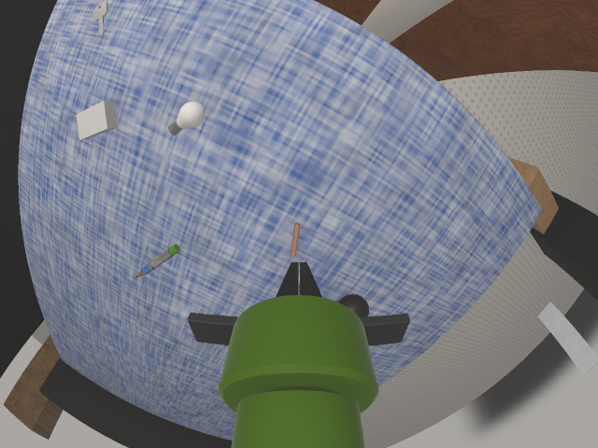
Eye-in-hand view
sensor-to-block located at (96,119) distance - 7.3 inches
the bulb located at (188,118)/the ball located at (356,304) closer to camera - the bulb
Distance (the block located at (96,119), the pencil located at (159,260)) - 7.3 inches
depth reading for the spot at pixel (468,154) - 8.9 inches
